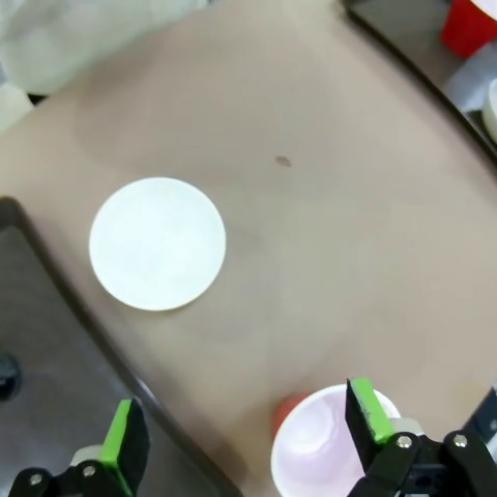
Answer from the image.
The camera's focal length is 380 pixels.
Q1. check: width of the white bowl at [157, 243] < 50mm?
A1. No

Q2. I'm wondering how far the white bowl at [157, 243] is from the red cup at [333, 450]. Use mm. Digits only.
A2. 240

